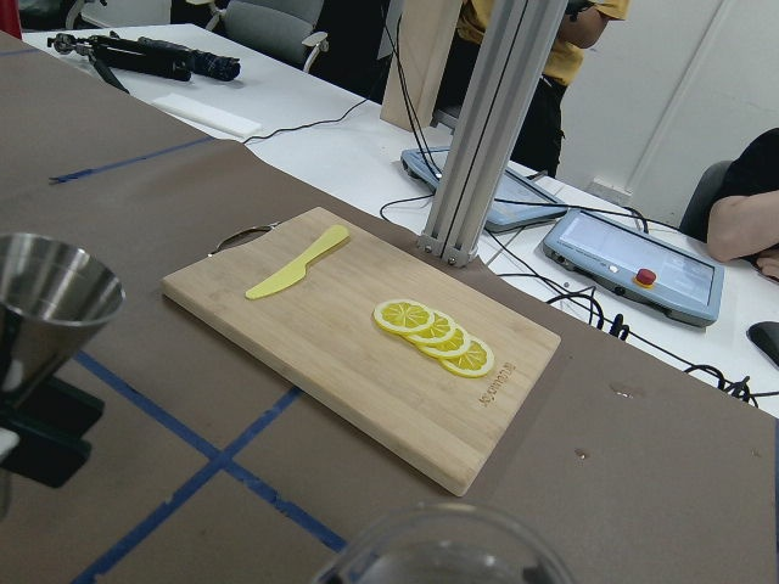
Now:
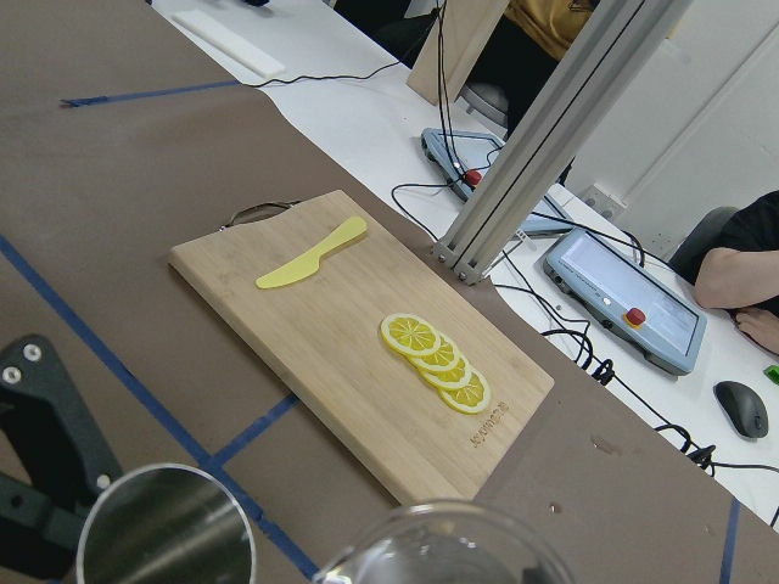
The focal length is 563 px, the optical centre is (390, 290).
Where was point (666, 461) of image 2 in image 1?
[696, 396]
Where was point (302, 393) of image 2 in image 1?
[303, 383]
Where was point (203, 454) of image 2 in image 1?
[213, 450]
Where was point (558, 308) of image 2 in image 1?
[565, 285]
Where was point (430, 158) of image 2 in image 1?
[413, 176]
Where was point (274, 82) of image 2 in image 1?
[253, 139]
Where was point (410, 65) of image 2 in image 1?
[379, 100]
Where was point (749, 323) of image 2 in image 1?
[771, 265]
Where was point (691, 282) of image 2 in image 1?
[703, 240]
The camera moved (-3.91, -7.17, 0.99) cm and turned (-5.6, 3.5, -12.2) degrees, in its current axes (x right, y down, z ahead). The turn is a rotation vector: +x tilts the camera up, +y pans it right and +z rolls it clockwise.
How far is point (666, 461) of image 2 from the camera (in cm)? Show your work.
Match in image 1: (696, 396)
Lens distortion: small
Corrected for the turn = (696, 396) rotated by (5.6, -3.5, 12.2) degrees = (626, 394)
Disparity in y = 394 − 461 = -67 px
Pixels from centre = 394 − 290 = 104 px
Depth = (focal length × move down − pixels from centre × move ahead) ÷ disparity = (563 × (-7.17) − 104 × 0.99) ÷ (-67) = (-4036.71 − 102.96) ÷ (-67) = -4139.67 ÷ (-67) = 61.8 cm
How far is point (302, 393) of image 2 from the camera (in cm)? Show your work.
Match in image 1: (303, 383)
Lens distortion: small
Corrected for the turn = (303, 383) rotated by (5.6, -3.5, 12.2) degrees = (257, 304)
Disparity in y = 304 − 393 = -89 px
Pixels from centre = 304 − 290 = 14 px
Depth = (focal length × move down − pixels from centre × move ahead) ÷ disparity = (563 × (-7.17) − 14 × 0.99) ÷ (-89) = (-4036.71 − 13.86) ÷ (-89) = -4050.57 ÷ (-89) = 45.5 cm
